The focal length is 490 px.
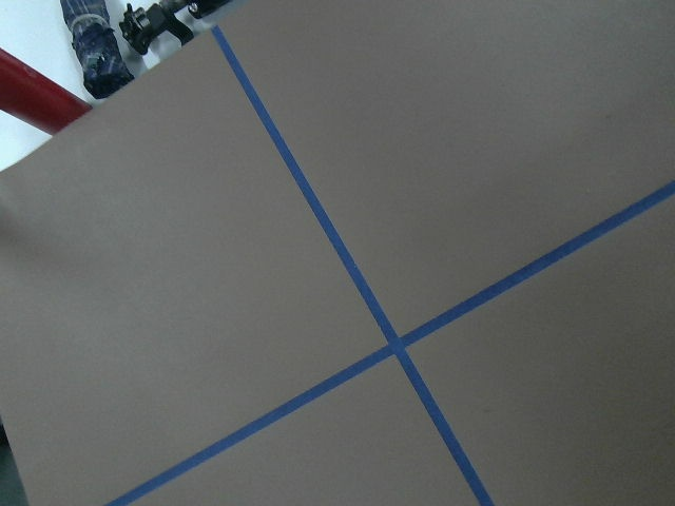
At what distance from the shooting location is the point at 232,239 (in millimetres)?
486

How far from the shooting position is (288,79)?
50.2 centimetres

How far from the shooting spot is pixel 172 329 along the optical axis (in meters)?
0.484

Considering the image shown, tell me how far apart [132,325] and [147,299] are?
0.029 meters

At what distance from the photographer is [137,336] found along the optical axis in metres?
0.492

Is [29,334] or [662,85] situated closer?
[662,85]

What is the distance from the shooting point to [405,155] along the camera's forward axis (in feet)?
1.504

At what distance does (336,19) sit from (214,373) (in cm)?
37.4

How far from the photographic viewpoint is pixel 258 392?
45.2 cm

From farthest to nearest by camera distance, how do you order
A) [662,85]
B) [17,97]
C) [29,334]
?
1. [17,97]
2. [29,334]
3. [662,85]

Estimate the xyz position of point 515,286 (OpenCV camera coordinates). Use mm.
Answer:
(150, 26, 415)

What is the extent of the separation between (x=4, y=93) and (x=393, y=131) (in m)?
0.442

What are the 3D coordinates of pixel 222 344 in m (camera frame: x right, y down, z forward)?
(-0.111, 0.084, 0.469)

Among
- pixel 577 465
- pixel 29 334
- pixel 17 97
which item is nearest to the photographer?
pixel 577 465

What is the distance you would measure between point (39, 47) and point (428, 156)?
615 mm

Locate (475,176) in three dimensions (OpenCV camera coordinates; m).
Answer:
(0.123, -0.071, 0.439)

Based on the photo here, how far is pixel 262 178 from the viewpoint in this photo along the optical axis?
1.605ft

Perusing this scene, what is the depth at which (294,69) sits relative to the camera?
0.502 metres

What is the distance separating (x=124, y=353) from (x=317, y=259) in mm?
219

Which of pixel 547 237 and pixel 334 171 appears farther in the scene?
pixel 334 171

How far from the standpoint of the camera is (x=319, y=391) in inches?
17.30

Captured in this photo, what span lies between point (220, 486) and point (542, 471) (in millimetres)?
277

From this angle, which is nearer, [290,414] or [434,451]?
[434,451]
